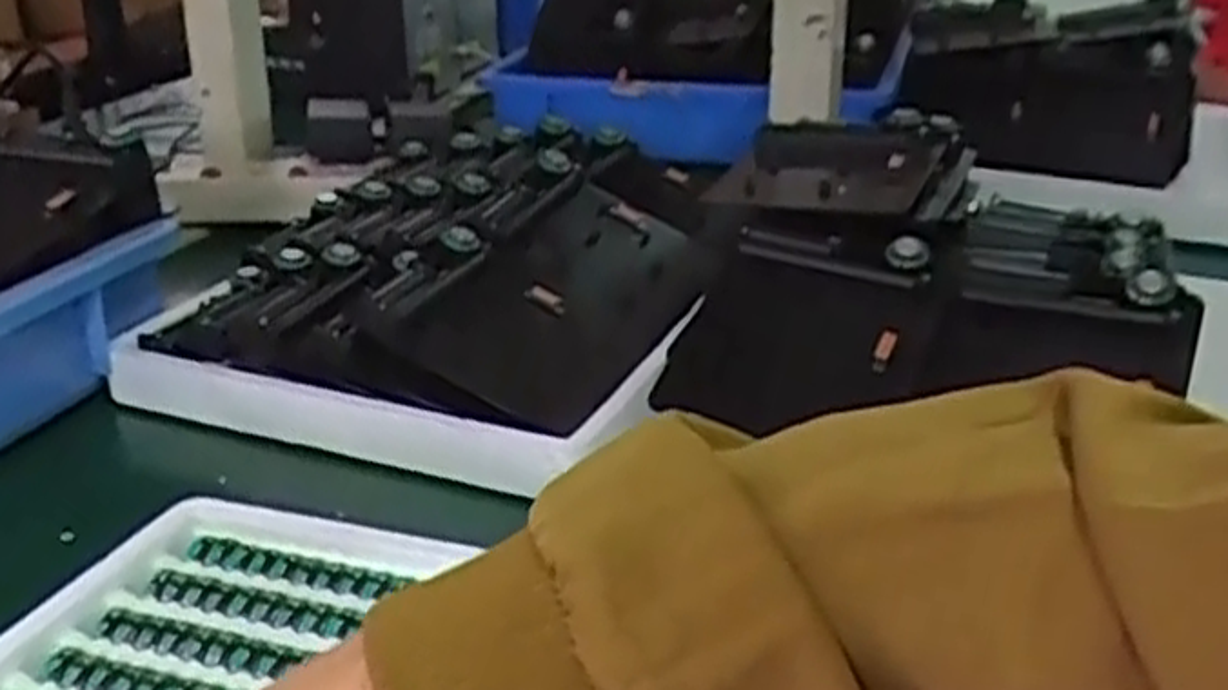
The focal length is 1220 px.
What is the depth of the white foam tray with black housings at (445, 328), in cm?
72.7
